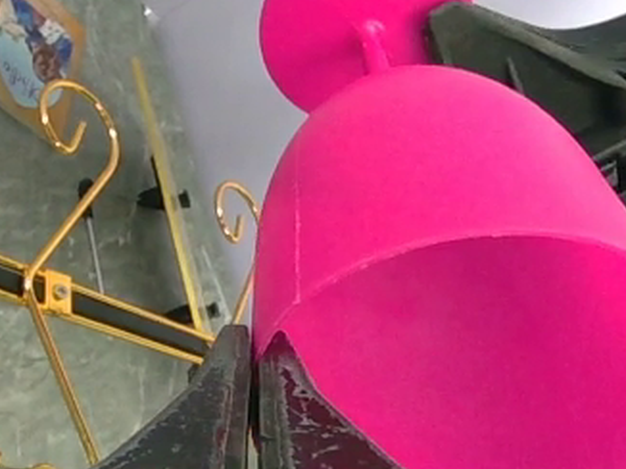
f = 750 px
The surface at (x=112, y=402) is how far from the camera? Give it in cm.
73.3 cm.
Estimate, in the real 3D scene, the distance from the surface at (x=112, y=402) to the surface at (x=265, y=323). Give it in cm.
65.4 cm.
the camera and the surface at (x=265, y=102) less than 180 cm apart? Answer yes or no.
Yes.
